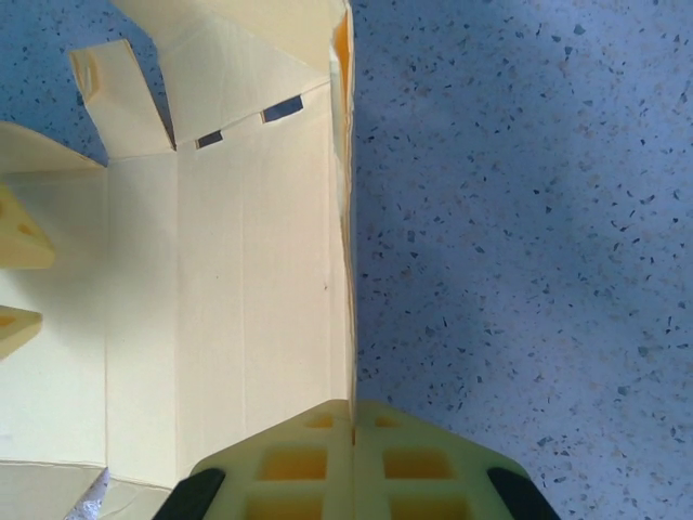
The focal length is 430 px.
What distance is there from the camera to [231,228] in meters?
0.18

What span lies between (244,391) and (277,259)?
2.27 inches

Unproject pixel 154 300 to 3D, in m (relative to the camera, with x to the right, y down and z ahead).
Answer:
(-0.086, 0.016, 0.187)

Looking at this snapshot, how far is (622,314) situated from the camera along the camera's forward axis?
16.5 centimetres

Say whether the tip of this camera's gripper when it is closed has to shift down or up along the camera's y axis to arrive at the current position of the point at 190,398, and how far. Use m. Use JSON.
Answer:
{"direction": "down", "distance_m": 0.023}

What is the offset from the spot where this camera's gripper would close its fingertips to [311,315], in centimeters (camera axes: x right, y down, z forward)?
(-1.6, -1.3, 8.2)

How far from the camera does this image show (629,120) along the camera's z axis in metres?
0.17

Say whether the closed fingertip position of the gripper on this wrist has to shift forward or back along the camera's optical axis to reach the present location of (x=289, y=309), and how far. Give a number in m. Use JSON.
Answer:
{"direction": "forward", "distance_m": 0.083}

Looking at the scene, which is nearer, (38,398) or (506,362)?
(506,362)

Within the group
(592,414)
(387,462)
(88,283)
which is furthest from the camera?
(88,283)

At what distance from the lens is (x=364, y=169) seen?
0.18 m

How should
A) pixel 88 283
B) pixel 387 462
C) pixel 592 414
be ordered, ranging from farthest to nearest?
pixel 88 283 > pixel 592 414 > pixel 387 462

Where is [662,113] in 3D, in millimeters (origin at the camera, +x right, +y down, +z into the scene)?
(123, -59, 164)

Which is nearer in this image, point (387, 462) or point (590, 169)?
point (387, 462)

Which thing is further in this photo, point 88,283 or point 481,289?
point 88,283

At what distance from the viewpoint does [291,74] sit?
177 mm

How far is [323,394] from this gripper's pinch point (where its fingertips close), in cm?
8.3

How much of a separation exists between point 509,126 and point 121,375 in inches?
7.86

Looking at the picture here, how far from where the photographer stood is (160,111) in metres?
0.19

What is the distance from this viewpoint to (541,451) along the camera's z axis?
0.554ft

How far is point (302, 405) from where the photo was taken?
0.573ft

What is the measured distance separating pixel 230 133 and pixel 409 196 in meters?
0.08

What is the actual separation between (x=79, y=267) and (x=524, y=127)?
8.07 inches

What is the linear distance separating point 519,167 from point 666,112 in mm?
59

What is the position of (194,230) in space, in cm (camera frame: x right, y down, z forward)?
(-6.7, -1.5, 18.4)

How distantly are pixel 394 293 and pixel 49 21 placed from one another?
8.22 inches

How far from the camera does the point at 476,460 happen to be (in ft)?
0.21
